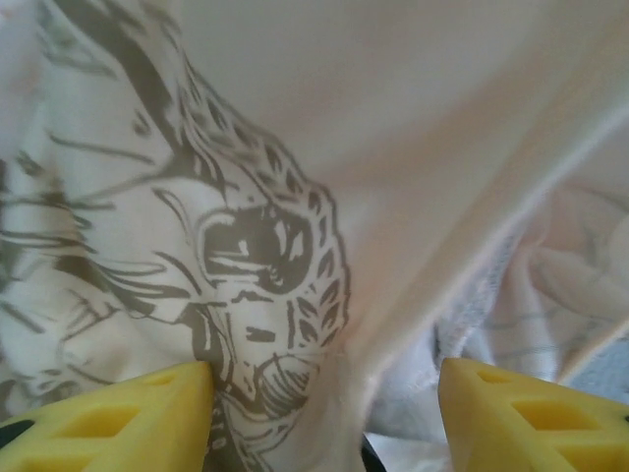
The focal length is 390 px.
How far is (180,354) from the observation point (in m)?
0.092

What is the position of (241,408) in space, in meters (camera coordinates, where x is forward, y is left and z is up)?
(0.095, 0.019, -0.043)

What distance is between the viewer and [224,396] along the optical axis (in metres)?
0.095

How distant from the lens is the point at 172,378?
80 millimetres

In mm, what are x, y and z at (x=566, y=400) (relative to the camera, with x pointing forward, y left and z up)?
(69, -45, -30)

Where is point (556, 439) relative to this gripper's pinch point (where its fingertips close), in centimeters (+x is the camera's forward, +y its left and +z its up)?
(-3.5, -3.5, 0.4)

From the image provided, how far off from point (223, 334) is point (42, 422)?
0.120 ft

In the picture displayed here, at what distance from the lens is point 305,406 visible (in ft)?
0.314

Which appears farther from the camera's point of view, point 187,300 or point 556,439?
point 187,300

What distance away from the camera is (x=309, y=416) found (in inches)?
3.77

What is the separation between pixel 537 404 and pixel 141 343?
3.46 inches

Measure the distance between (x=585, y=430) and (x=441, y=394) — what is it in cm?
3.5

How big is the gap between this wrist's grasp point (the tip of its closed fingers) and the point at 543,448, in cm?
4.9

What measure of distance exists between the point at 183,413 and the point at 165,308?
24mm

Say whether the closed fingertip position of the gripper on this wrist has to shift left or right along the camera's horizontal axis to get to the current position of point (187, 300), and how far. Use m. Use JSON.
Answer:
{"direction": "left", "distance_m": 0.032}

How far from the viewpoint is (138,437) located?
6.0 centimetres

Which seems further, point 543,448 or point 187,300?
point 187,300

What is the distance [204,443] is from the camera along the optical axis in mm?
89

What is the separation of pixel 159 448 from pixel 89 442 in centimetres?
1.2

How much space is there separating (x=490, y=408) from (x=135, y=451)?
59mm

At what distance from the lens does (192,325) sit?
0.298 feet

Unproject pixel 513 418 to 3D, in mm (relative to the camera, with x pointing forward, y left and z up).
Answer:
(63, -32, -30)

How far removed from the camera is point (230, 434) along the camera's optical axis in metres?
0.097
